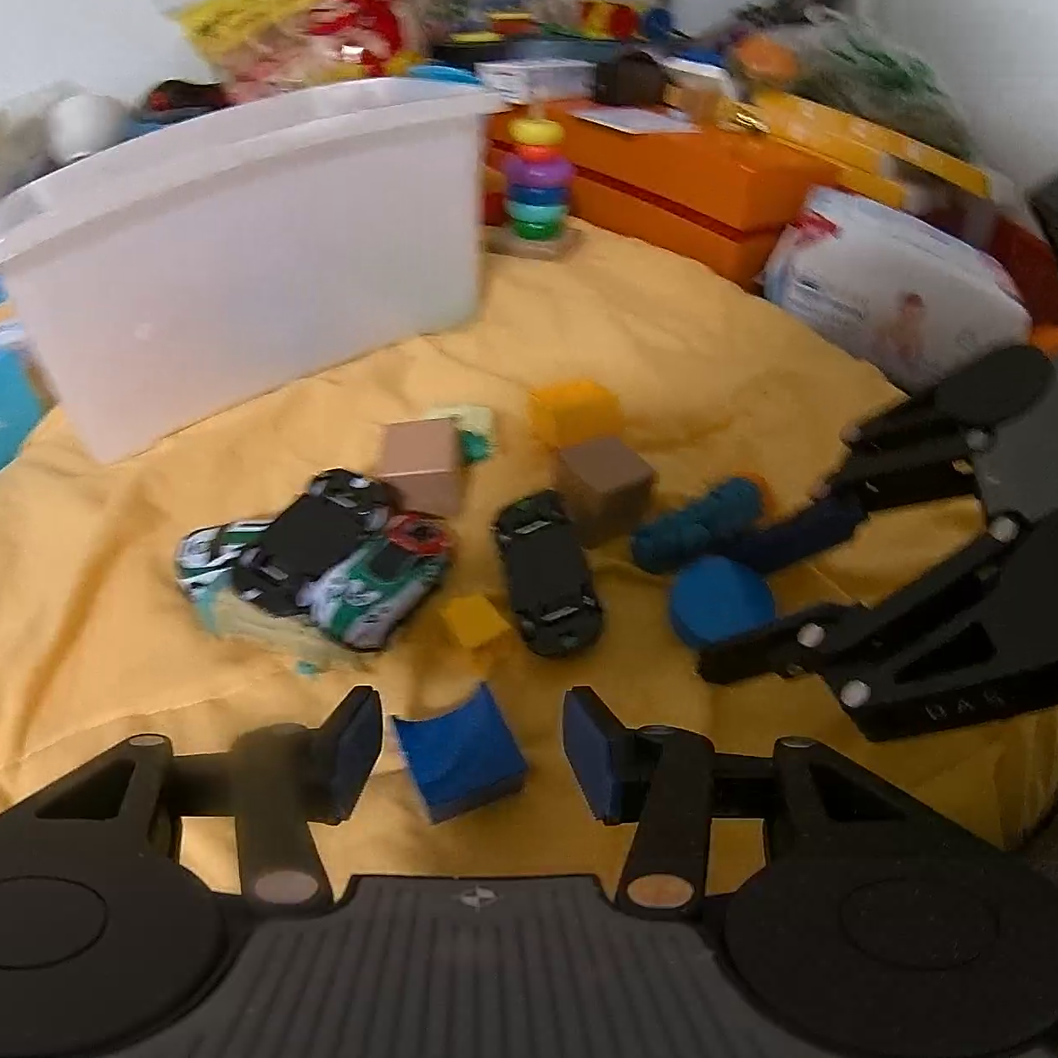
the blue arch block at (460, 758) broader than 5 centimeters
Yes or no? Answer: no
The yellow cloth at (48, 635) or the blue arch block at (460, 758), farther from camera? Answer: My answer is the yellow cloth.
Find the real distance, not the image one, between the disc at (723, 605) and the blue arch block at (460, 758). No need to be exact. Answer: 10 centimeters or so.
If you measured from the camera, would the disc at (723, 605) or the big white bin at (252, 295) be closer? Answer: The disc is closer to the camera.
